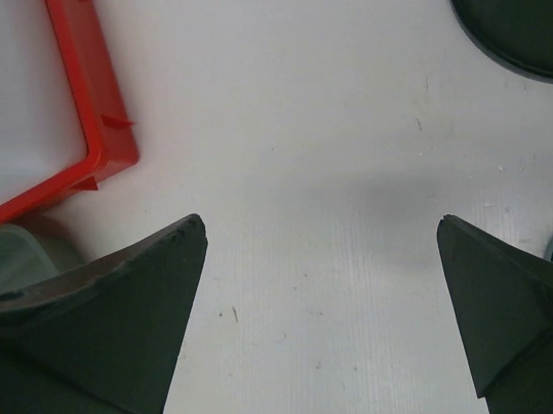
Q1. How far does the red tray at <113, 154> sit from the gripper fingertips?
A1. Something like 336 mm.

